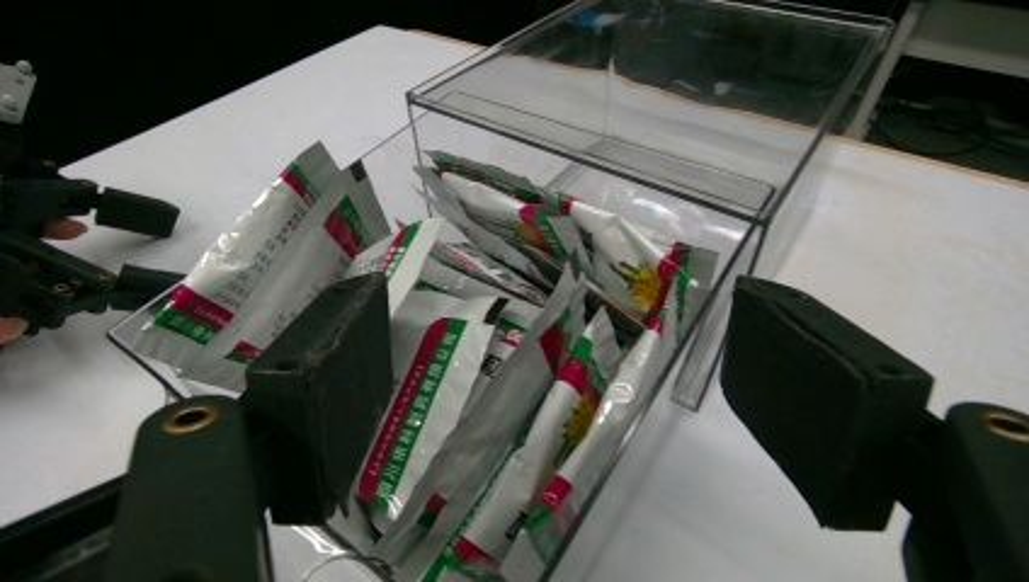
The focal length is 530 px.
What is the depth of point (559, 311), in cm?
13.5
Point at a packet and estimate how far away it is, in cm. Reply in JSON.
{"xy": [440, 326], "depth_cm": 16.3}
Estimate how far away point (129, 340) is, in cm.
15.5
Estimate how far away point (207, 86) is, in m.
1.050
